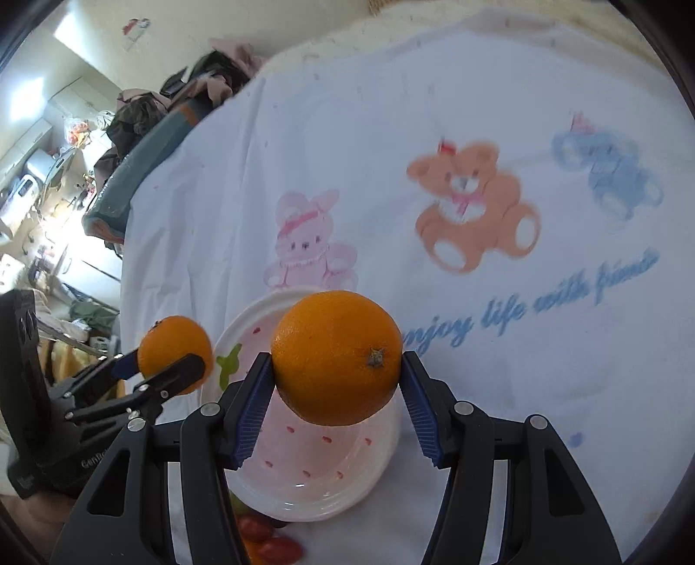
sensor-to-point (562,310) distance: 13.1 cm
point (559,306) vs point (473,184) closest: point (559,306)
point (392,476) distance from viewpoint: 14.7 cm
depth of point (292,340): 10.7 cm
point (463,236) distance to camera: 18.9 cm
